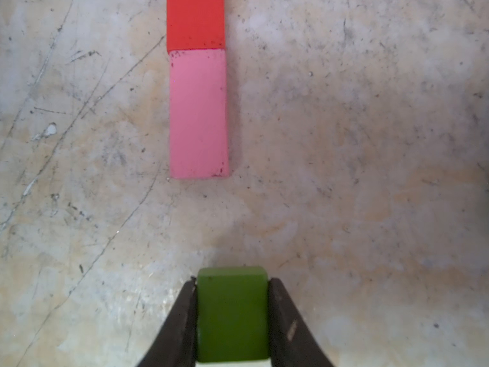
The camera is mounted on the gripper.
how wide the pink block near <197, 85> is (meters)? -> 0.028 m
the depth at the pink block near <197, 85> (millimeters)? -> Looks like 108 mm.
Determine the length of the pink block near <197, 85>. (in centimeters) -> It measures roughly 6.0 cm.
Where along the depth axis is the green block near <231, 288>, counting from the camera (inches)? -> I'd say 3.4 in.
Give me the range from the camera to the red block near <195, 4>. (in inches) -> 4.3 in from the camera.
